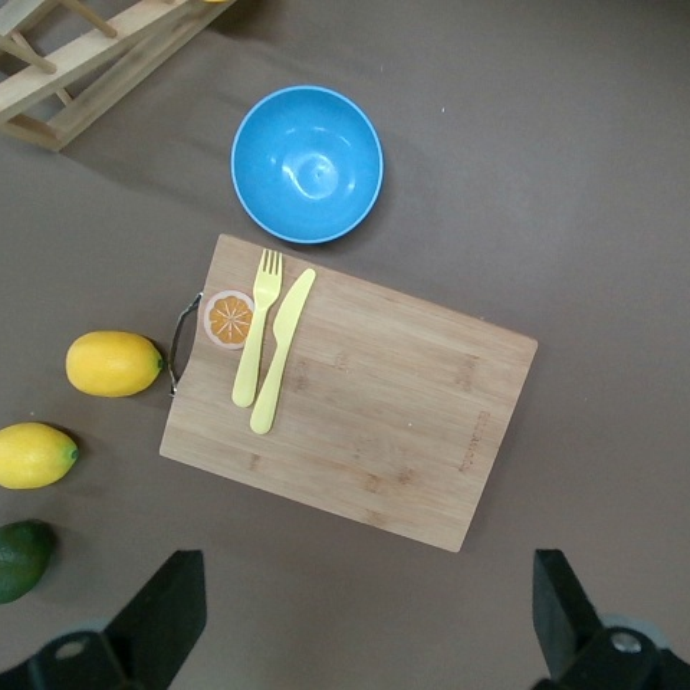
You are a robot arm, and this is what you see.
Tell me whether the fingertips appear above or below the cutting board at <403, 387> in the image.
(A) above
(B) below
B
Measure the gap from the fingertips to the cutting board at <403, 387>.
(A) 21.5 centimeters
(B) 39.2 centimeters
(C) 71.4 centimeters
B
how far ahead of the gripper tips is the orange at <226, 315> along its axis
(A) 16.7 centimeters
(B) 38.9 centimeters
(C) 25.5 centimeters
B
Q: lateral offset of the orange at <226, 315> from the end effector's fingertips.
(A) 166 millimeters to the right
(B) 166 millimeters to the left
B
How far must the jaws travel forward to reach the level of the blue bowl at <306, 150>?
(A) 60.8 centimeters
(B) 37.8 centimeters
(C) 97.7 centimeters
B
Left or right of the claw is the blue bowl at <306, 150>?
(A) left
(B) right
A
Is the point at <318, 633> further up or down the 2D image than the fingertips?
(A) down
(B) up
A
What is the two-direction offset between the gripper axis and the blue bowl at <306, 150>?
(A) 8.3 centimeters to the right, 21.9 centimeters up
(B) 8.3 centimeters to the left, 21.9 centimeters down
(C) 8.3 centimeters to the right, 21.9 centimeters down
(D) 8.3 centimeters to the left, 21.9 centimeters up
D
